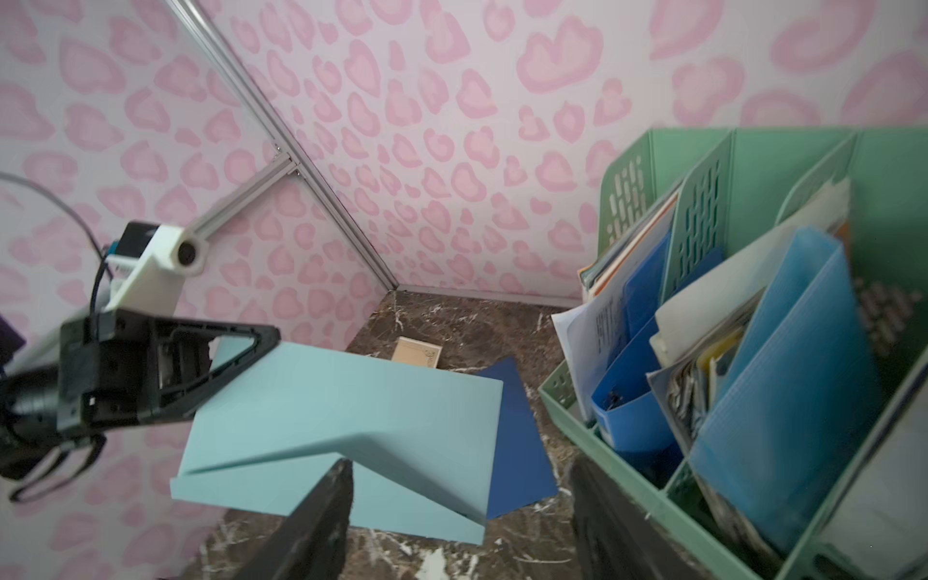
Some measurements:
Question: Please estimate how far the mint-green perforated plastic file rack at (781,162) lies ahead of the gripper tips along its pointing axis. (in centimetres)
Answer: 25.0

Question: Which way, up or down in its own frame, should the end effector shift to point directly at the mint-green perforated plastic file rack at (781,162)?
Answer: up

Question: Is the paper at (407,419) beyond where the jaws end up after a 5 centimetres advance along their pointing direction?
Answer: yes

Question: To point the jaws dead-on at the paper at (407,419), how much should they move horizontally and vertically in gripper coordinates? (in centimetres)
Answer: 4.0 left and 9.5 down

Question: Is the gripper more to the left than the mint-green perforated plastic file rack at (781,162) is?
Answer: yes

